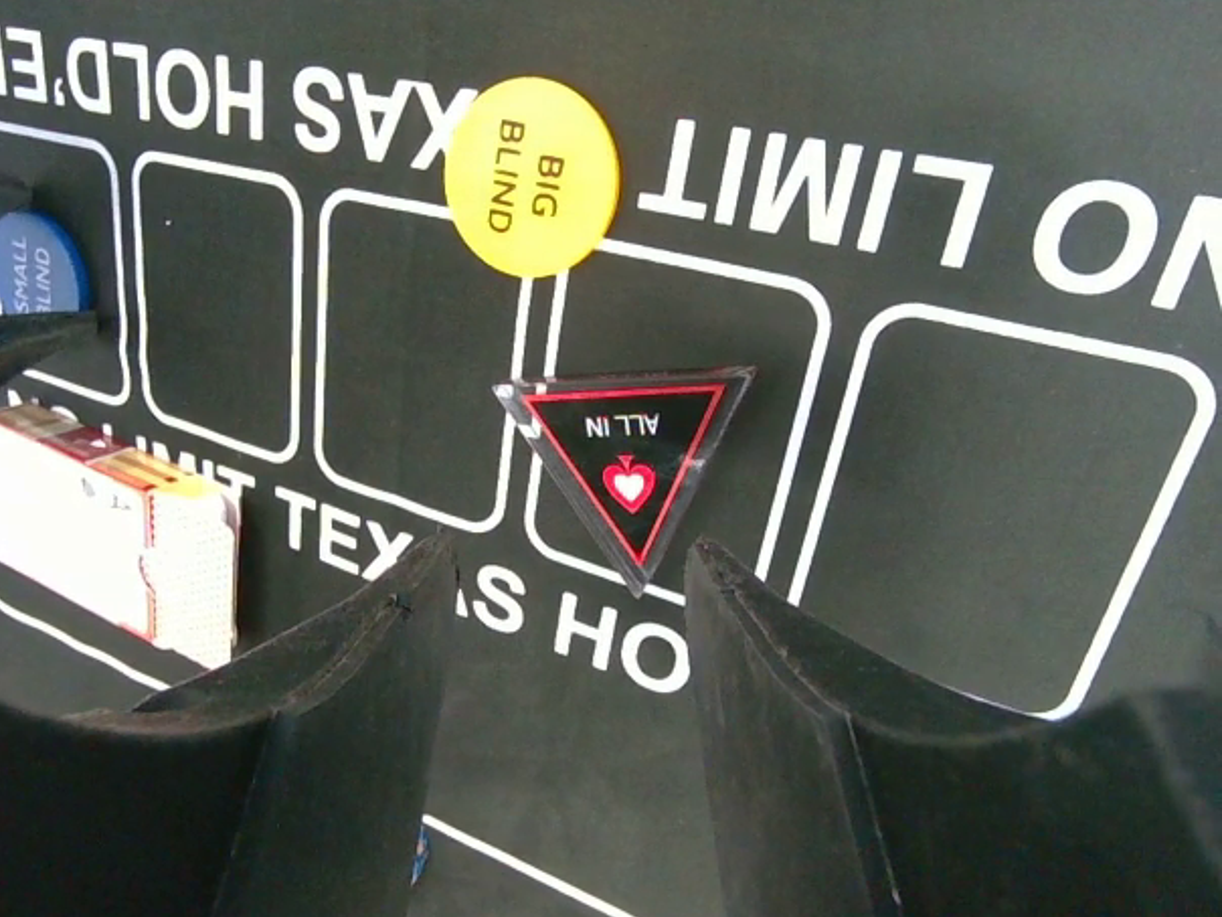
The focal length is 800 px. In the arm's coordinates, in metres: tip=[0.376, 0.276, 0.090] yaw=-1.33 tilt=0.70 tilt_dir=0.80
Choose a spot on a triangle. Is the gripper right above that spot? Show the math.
Triangle: at (626, 454)
Where the gripper would land: (673, 463)
Error right in the picture ~ -0.013 m
Error up in the picture ~ 0.000 m
Picture right, in the arm's axes = (cos(yaw), sin(yaw)) = (cos(-1.33), sin(-1.33)) = (0.238, -0.971)
Picture up, in the arm's axes = (-sin(yaw), cos(yaw)) = (0.971, 0.238)
Move = error right * picture right + error up * picture up = -0.013 * (0.238, -0.971) + 0.000 * (0.971, 0.238) = (-0.003, 0.013) m
Goal = tip + move = (0.376, 0.276) + (-0.003, 0.013) = (0.373, 0.289) m
Distance to move = sqrt((-0.003)**2 + 0.013**2) = 0.013 m
Lined up (within 0.02 m)? 0.013 < 0.02, so yes
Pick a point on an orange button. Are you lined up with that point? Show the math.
Orange button: at (531, 179)
Where the gripper would land: (673, 463)
Error right in the picture ~ -0.040 m
Error up in the picture ~ 0.071 m
Picture right, in the arm's axes = (cos(yaw), sin(yaw)) = (cos(-1.33), sin(-1.33)) = (0.238, -0.971)
Picture up, in the arm's axes = (-sin(yaw), cos(yaw)) = (0.971, 0.238)
Move = error right * picture right + error up * picture up = -0.040 * (0.238, -0.971) + 0.071 * (0.971, 0.238) = (0.059, 0.056) m
Goal = tip + move = (0.376, 0.276) + (0.059, 0.056) = (0.435, 0.332) m
Distance to move = sqrt(0.059**2 + 0.056**2) = 0.081 m
Lined up (within 0.02 m)? 0.081 >= 0.02, so no
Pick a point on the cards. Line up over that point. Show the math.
Cards: at (112, 527)
Where the gripper would land: (673, 463)
Error right in the picture ~ -0.205 m
Error up in the picture ~ -0.045 m
Picture right, in the arm's axes = (cos(yaw), sin(yaw)) = (cos(-1.33), sin(-1.33)) = (0.238, -0.971)
Picture up, in the arm's axes = (-sin(yaw), cos(yaw)) = (0.971, 0.238)
Move = error right * picture right + error up * picture up = -0.205 * (0.238, -0.971) + (-0.045) * (0.971, 0.238) = (-0.092, 0.188) m
Goal = tip + move = (0.376, 0.276) + (-0.092, 0.188) = (0.284, 0.464) m
Distance to move = sqrt((-0.092)**2 + 0.188**2) = 0.209 m
Already lined up (within 0.02 m)? 0.209 >= 0.02, so no
